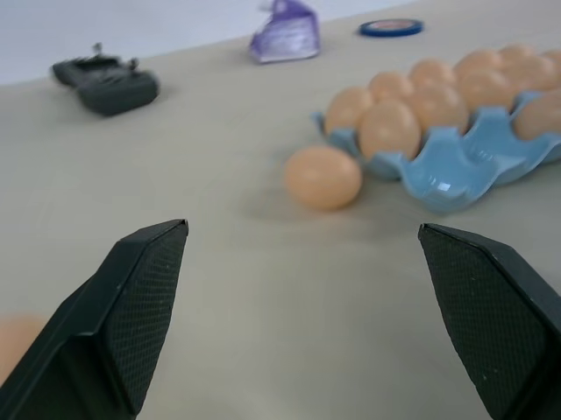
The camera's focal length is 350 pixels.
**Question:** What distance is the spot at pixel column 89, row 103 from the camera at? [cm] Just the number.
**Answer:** 39.9

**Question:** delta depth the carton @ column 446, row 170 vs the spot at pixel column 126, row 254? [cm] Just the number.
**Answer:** 13.9

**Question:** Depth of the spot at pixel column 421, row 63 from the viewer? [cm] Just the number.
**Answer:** 28.3

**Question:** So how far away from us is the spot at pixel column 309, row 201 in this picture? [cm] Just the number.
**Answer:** 21.3

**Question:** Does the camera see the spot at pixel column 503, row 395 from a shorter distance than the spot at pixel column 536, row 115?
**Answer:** yep

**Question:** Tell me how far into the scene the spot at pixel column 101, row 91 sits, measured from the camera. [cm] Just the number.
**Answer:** 39.9

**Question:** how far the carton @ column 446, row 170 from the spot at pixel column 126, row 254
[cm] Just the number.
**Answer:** 19.6

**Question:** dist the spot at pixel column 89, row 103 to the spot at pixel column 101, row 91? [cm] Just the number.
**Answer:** 2.0

